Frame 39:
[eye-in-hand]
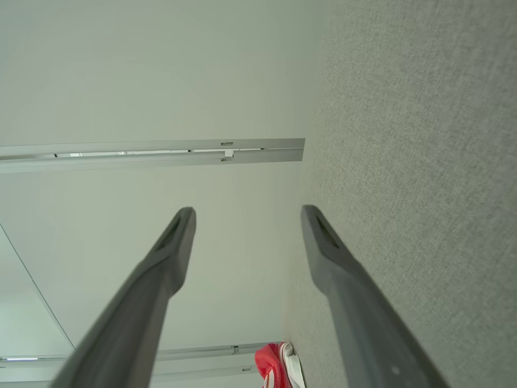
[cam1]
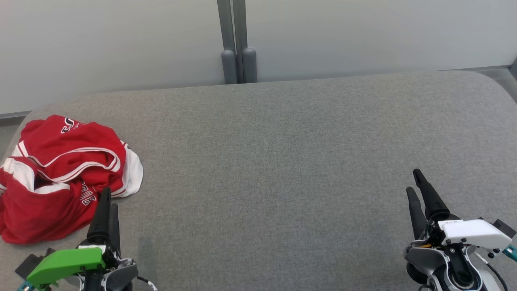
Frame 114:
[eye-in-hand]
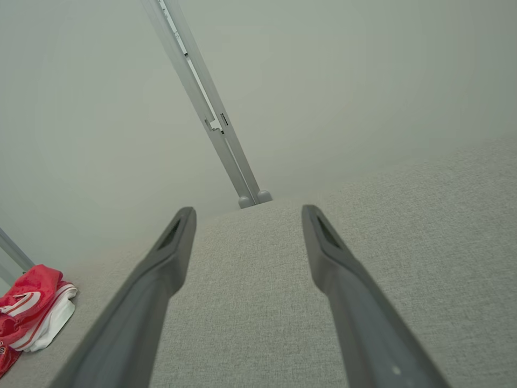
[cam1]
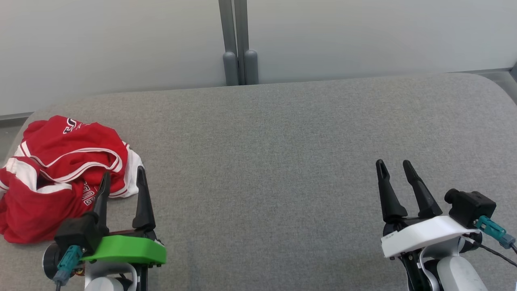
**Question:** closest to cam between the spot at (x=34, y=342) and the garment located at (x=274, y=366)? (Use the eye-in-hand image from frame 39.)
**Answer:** the garment located at (x=274, y=366)

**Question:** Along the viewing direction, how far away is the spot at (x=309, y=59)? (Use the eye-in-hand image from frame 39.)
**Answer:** 0.667 m

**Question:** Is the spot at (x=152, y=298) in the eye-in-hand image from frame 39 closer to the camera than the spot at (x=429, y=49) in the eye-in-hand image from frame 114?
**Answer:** yep

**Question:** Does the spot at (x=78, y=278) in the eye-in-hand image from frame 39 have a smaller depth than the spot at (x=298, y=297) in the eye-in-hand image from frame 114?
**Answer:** nope

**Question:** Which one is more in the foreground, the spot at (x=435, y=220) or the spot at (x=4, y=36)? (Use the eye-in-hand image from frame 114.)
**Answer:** the spot at (x=435, y=220)

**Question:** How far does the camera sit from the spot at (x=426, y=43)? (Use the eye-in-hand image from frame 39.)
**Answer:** 0.164 m

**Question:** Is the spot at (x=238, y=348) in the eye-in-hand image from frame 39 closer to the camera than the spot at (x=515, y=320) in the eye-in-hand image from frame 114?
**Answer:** nope

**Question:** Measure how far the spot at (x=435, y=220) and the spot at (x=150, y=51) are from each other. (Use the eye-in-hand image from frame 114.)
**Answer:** 0.717 m

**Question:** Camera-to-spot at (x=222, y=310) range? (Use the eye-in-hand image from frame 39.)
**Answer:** 1.149 m

